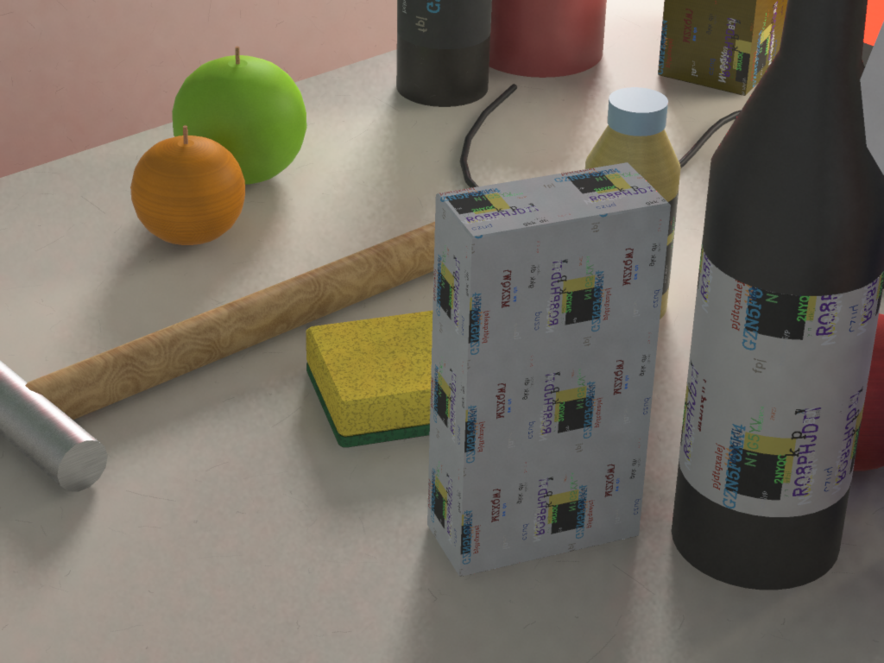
<question>distance camera pixel (792,312)
(A) 31.5 inches
(B) 21.2 inches</question>
<answer>A</answer>
<question>Measure the straight-line distance from pixel (276,170) to the hammer seen at (186,350).
(A) 12.5 inches
(B) 8.0 inches</question>
<answer>B</answer>
<question>For this image, determine the depth of the hammer seen at (186,350).
(A) 39.1 inches
(B) 126.3 inches
(C) 227.1 inches
(D) 70.2 inches</question>
<answer>A</answer>
<question>Measure the box seen at (543,363) to pixel (486,537), straight line.
(A) 3.5 inches
(B) 5.6 inches</question>
<answer>A</answer>
